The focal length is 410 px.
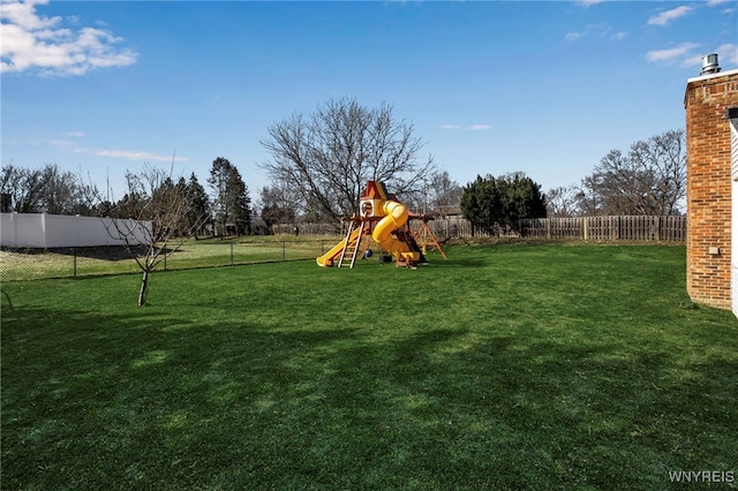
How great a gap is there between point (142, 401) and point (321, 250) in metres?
21.9

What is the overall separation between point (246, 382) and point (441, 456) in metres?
2.30

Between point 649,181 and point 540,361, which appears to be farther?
point 649,181

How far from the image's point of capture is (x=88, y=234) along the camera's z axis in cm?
2575

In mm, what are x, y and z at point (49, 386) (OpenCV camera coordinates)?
(-3349, 1478, 4340)

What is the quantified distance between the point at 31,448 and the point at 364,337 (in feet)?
12.4

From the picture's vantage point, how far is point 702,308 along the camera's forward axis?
7.11m

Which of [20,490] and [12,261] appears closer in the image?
[20,490]

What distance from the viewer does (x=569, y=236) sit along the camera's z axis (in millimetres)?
25125

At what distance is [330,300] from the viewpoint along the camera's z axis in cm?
892

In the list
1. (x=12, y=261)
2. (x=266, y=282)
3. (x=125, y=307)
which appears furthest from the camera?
(x=12, y=261)

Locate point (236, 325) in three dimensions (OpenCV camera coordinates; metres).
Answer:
(-2.17, 1.32, 6.82)

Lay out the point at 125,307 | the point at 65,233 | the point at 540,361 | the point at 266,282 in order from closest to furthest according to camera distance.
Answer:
the point at 540,361, the point at 125,307, the point at 266,282, the point at 65,233

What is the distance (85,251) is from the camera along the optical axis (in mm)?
22922

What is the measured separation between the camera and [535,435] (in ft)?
10.4

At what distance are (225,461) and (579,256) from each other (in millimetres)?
17039

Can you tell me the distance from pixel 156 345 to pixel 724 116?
9.67m

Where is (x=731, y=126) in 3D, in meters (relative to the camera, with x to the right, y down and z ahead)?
(5.52, -1.82, 6.32)

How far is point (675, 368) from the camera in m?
4.45

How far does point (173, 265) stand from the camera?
18.3 metres

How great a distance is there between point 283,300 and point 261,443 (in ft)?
19.8

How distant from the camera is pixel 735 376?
418cm

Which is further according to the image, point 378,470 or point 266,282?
point 266,282
